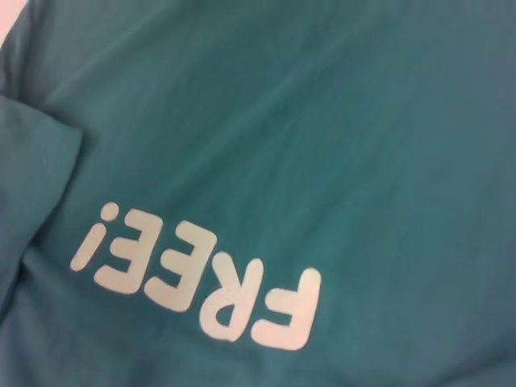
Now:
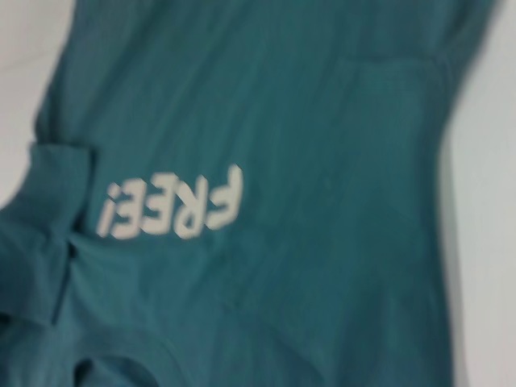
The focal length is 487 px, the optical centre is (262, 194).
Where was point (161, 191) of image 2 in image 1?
[188, 250]
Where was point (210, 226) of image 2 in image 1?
[257, 337]
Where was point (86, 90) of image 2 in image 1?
[91, 44]
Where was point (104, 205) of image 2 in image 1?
[91, 229]
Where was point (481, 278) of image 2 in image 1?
out of view
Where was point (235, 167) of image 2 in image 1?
[313, 272]
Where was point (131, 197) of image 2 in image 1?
[135, 235]
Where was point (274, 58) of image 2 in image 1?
[399, 147]
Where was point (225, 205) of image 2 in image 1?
[286, 319]
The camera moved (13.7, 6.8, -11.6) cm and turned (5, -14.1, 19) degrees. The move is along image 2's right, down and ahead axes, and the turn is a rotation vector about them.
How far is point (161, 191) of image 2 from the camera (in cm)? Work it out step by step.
Same point in image 1: (188, 250)
Lens distortion: small
Without the rotation = (188, 250) rotated by (-5, 14.1, -19) degrees = (336, 294)
Disparity in x = 336 - 161 = 175 px
Pixels from centre = 336 - 262 = 74 px
Depth = (focal length * move right - pixels from centre * move ahead) / disparity = (487 * 13.7 - 74 * (-11.6)) / 175 = (6671.9 - (-858.4)) / 175 = 7530.3 / 175 = 43.0 cm
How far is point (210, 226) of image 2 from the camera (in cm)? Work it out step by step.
Same point in image 1: (257, 337)
Lens distortion: small
Without the rotation = (257, 337) rotated by (-5, 14.1, -19) degrees = (437, 364)
Disparity in x = 437 - 210 = 227 px
Pixels from centre = 437 - 262 = 175 px
Depth = (focal length * move right - pixels from centre * move ahead) / disparity = (487 * 13.7 - 175 * (-11.6)) / 227 = (6671.9 - (-2030)) / 227 = 8701.9 / 227 = 38.3 cm
